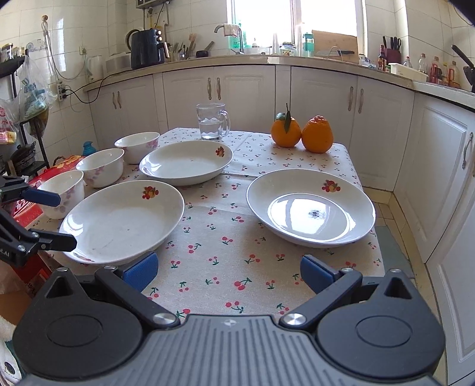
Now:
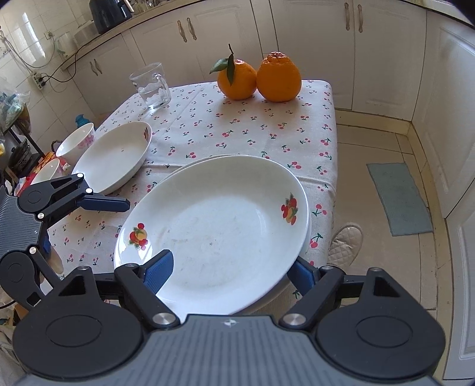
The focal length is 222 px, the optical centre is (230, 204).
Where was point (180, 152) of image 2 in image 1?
[252, 169]
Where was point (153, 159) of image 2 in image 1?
[228, 170]
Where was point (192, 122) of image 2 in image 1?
[253, 154]
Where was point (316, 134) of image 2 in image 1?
[348, 172]
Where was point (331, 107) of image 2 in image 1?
[351, 160]
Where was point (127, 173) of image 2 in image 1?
[218, 169]
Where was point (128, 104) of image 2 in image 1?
[174, 133]
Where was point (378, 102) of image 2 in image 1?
[365, 175]
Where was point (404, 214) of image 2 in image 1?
[388, 265]
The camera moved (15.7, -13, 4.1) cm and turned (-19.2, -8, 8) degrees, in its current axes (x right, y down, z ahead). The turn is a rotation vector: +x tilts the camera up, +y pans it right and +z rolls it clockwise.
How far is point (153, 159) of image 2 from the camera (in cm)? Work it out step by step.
In image 1: (228, 170)
Lens distortion: too large to triangulate
Depth by eye ~ 33.6 cm
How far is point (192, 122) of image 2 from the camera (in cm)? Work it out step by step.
In image 1: (253, 154)
Lens distortion: too large to triangulate
Depth by eye ~ 37.8 cm
